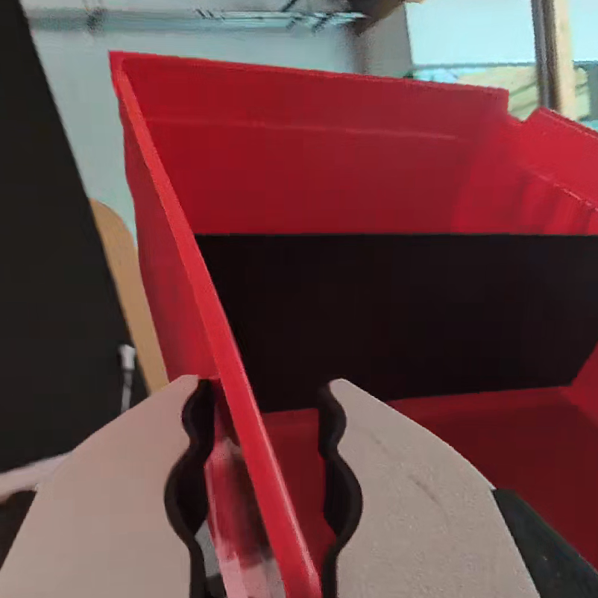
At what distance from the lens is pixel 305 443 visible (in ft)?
0.762

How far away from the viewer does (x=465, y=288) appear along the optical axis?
237 mm

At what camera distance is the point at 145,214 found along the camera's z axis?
21.7 cm

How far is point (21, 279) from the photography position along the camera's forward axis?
497 millimetres

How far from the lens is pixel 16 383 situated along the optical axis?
0.462 m

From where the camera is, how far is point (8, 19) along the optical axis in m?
0.581

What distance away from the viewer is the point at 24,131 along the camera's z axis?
1.792 ft

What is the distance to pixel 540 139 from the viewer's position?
327 mm
